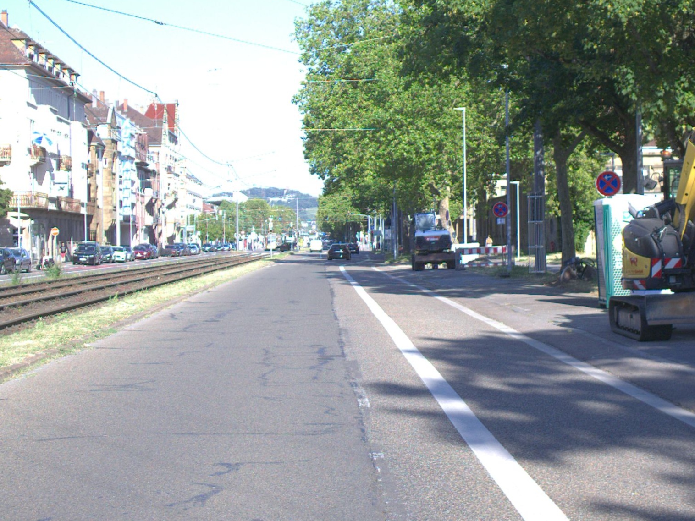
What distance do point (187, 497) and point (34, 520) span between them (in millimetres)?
1133

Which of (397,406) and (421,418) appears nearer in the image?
(421,418)

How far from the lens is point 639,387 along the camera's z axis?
56.7 ft

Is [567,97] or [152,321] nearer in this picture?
[152,321]

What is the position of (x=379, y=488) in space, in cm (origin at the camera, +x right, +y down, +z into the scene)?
(20, 142, 983)

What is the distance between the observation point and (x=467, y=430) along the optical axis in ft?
42.5

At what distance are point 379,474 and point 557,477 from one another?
1189 mm

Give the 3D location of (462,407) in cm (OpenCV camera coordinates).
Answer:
(107, 136, 1466)

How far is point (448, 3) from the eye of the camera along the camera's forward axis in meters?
44.0

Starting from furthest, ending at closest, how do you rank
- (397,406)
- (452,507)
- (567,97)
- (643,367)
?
(567,97) > (643,367) > (397,406) > (452,507)

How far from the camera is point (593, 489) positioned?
10066 mm

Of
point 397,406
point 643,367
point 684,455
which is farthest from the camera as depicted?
point 643,367

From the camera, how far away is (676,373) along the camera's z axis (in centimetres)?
1840

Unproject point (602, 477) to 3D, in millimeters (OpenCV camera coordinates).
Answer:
(1708, 1447, 10572)

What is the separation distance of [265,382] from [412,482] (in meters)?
7.06

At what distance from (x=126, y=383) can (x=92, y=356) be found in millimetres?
3568

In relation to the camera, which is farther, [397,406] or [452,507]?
[397,406]

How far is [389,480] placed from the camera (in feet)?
33.4

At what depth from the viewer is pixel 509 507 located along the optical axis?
9219 mm

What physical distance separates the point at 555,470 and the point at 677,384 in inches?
272

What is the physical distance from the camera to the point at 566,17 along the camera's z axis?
3215cm

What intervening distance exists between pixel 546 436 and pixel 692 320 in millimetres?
10051

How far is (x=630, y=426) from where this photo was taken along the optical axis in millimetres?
13651
